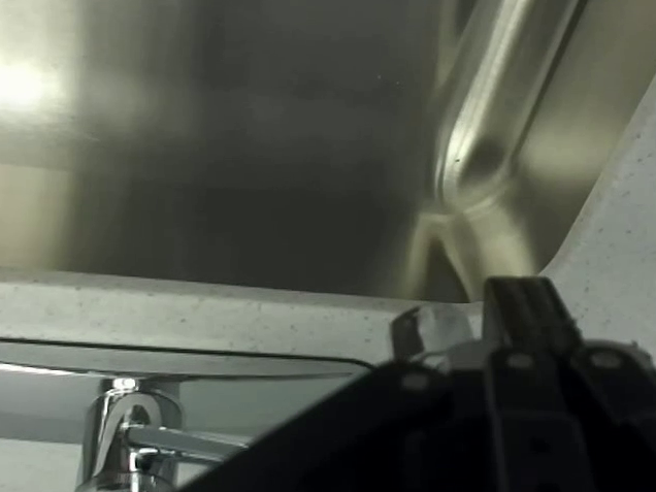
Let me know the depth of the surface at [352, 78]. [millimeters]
466 mm.
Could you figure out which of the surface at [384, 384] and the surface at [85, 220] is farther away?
The surface at [85, 220].
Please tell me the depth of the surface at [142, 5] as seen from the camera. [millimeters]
426 mm.
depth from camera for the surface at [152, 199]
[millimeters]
453 mm.
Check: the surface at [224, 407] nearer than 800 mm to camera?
Yes.
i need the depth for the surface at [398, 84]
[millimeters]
470 mm.
